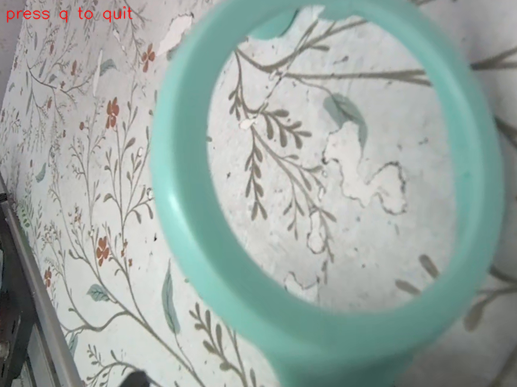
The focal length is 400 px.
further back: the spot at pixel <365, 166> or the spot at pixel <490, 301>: the spot at pixel <365, 166>
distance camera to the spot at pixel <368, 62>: 11 cm
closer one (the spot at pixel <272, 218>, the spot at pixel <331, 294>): the spot at pixel <331, 294>
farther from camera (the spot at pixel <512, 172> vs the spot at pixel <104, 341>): the spot at pixel <104, 341>
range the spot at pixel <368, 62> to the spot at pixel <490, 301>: 7 cm
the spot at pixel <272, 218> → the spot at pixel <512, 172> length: 7 cm
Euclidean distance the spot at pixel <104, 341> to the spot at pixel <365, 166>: 17 cm
